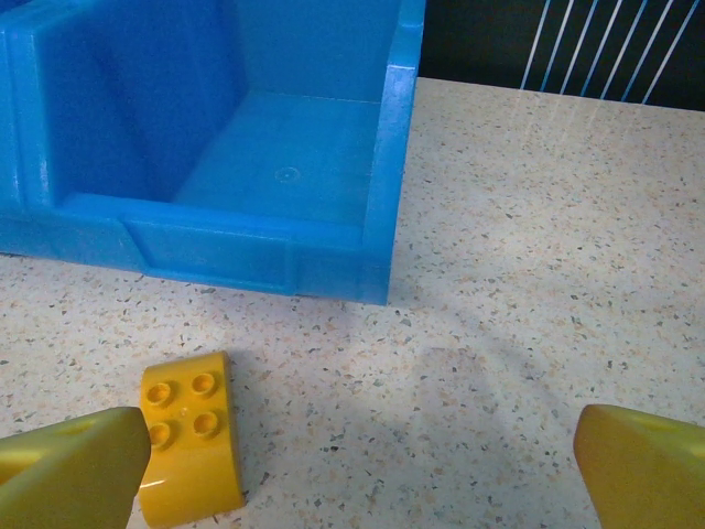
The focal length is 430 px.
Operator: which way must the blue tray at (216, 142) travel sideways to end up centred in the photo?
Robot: Right.
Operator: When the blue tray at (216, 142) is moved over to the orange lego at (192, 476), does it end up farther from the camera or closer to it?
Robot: Closer.
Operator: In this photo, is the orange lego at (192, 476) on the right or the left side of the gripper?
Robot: Left.
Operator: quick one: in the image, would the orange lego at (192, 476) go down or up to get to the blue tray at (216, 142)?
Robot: Up.
